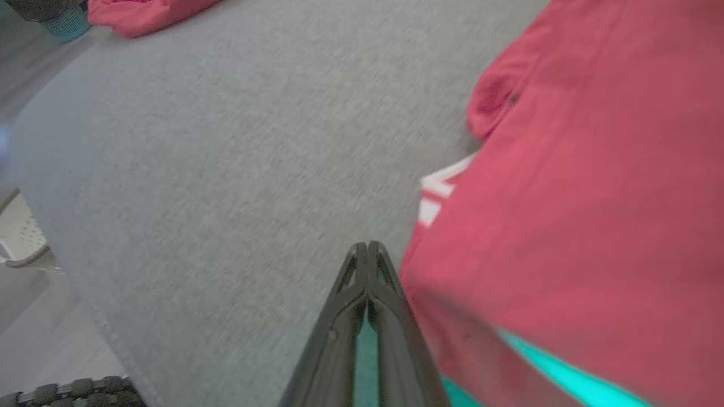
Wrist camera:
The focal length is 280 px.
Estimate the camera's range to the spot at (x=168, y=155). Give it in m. Roughly 0.181 metres from the viewpoint.
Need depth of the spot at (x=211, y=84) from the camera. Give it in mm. It's roughly 195 millimetres from the lens.
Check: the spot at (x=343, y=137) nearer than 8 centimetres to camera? no
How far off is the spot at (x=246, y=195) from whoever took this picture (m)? About 0.155 metres.
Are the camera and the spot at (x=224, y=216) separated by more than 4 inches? yes
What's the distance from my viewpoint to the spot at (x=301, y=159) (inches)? I'd estimate 6.2 inches.
